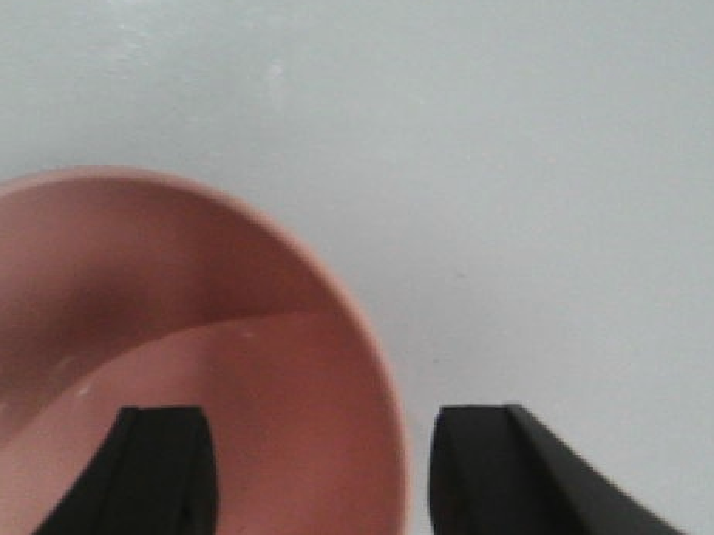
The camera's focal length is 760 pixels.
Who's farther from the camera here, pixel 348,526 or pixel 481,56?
pixel 481,56
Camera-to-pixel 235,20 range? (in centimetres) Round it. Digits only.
24
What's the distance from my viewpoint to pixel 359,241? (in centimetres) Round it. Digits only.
23
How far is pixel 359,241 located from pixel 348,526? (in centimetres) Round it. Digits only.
8
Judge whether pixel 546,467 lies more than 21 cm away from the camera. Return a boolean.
false
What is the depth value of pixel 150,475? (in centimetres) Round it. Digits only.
9
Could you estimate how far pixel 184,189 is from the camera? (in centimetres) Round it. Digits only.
17
